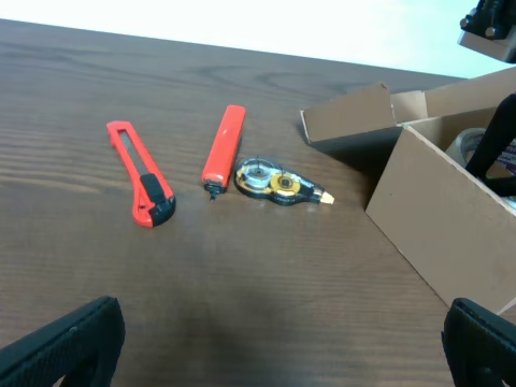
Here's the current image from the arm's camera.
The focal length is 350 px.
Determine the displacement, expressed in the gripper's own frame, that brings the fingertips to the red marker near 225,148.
5.1cm to the left, 3.0cm down, 23.1cm forward.
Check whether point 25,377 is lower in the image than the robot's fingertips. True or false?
True.
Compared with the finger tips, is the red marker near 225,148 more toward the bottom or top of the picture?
Top.
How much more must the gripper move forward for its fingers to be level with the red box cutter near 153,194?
19.1cm.
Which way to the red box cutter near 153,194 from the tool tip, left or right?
Left.
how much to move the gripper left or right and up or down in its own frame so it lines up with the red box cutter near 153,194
10.7cm to the left, 5.6cm down.
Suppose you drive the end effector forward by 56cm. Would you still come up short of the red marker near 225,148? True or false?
False.
